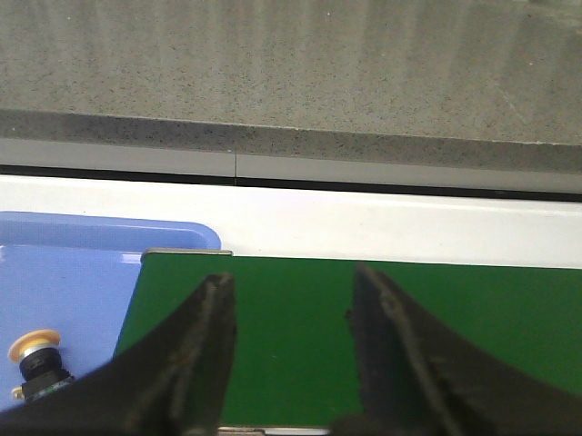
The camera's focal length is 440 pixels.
Prompt: Camera-to-spot at (513, 35) range?
Response: Looks like 82.9 cm.

Prompt: quick q: the spot at (263, 25) farther from cam than the spot at (26, 274)? (Y/N)
Response: Y

Prompt: Which is nearer to the camera, would you say: the spot at (398, 419) or the spot at (349, 246)?
Response: The spot at (398, 419) is closer to the camera.

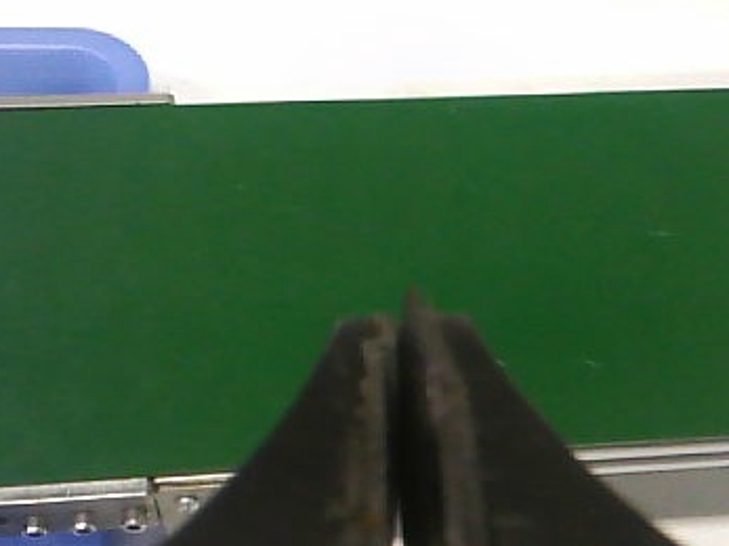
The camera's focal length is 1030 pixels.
Prompt: Camera-to-spot at (68, 99) range?
Response: Looks like 39.8 cm.

Prompt: quick q: the spot at (353, 509) farther from cam than the spot at (637, 484)? (Y/N)
Response: N

Prompt: Which is nearer to the camera, would you say: the spot at (28, 477) or the spot at (435, 120)?
Response: The spot at (28, 477) is closer to the camera.

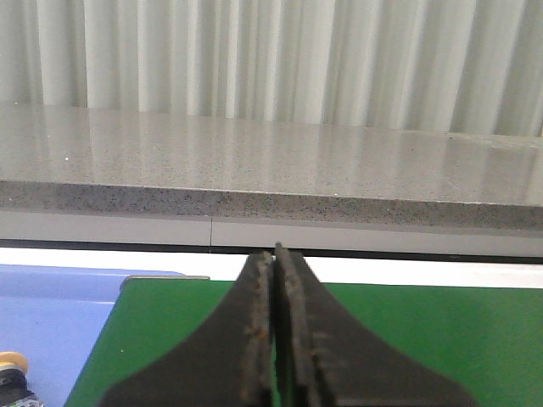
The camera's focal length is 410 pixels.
Prompt: Camera-to-spot at (32, 97) range?
Response: Looks like 107.3 cm.

Prompt: quick q: the spot at (112, 14) farther from cam than the spot at (149, 192)? (Y/N)
Response: Y

Prompt: Which is nearer to the camera, would you say: the spot at (364, 38) or the spot at (528, 228)?
Response: The spot at (528, 228) is closer to the camera.

